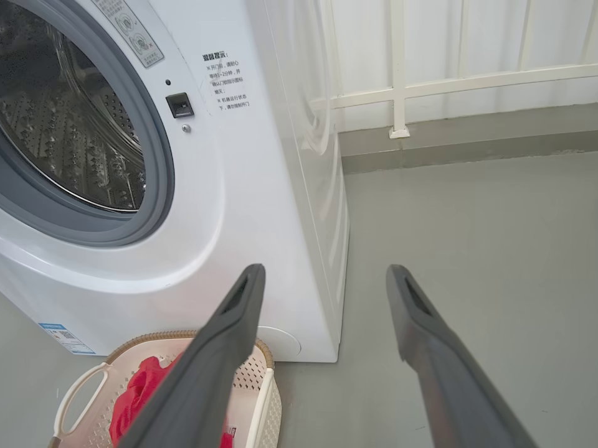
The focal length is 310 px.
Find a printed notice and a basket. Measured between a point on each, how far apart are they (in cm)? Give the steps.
Printed notice: pixel (225, 76), depth ≈ 27.1 cm
Basket: pixel (258, 414), depth ≈ 34.9 cm
Offset in the image plane ≈ 35.3 cm
Depth offset = 34.9 − 27.1 = 7.8 cm
Total distance = √(offset in the image plane² + depth offset²) = √(35.3² + 7.8²) = 36.2 cm
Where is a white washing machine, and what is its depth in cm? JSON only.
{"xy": [129, 167], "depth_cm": 66.3}
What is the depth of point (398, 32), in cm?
94.4
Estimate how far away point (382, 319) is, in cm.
59.5
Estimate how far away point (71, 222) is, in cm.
45.1
